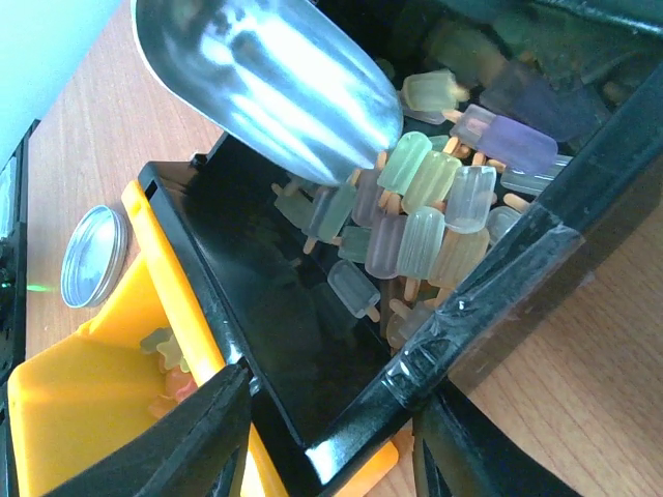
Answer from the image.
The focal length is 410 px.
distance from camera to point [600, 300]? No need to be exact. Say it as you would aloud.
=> Thirteen centimetres.
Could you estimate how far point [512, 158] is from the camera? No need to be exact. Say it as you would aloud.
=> Fifteen centimetres.
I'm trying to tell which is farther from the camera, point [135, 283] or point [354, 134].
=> Point [135, 283].
